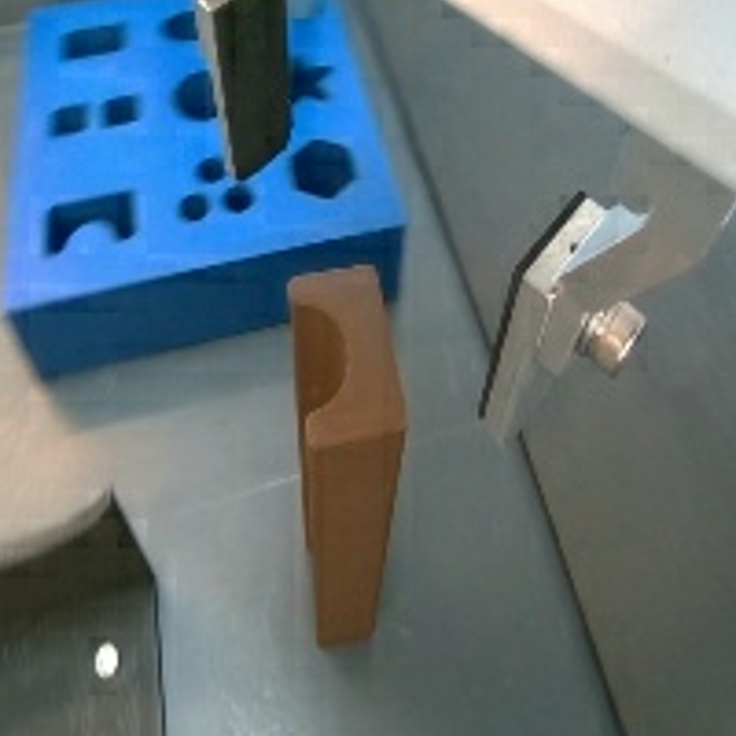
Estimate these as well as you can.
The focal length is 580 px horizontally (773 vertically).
What's the distance from my viewpoint to the spot at x=708, y=483 (metres)? Digits only.
0.260
From where this photo was taken, how far away is the spot at x=259, y=542 (metres)? Digits only.
0.301
Camera distance of the spot at x=163, y=362 (metres)? Digits only.
0.347
Let me know the depth of the spot at x=200, y=388. Report lengths in metres. Digits only.
0.340
Is the spot at x=425, y=347 or is the spot at x=660, y=734 the farther one from the camera?
spot at x=425, y=347
So how far away from us is the spot at x=333, y=531 in this picture (metres)? Digits only.
0.193
need distance the spot at x=660, y=734 to the spot at x=333, y=531
Report lengths in metres. Digits only.
0.172
